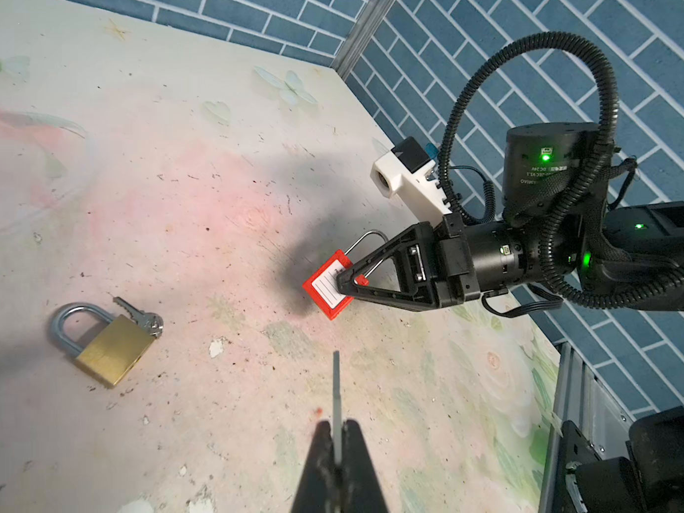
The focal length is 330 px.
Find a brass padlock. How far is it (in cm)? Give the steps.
Location: (121, 344)
Endpoints: (73, 302), (139, 357)
Size in the image = sqrt((139 - 73)**2 + (357 - 302)**2) = 86 px
True size ~ 5.5 cm
Depth = focal length * true size / size in the image = 330 * 5.5 / 86 = 21.1 cm
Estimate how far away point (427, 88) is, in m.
0.698
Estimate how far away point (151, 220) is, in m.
0.280
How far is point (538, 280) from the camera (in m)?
0.286
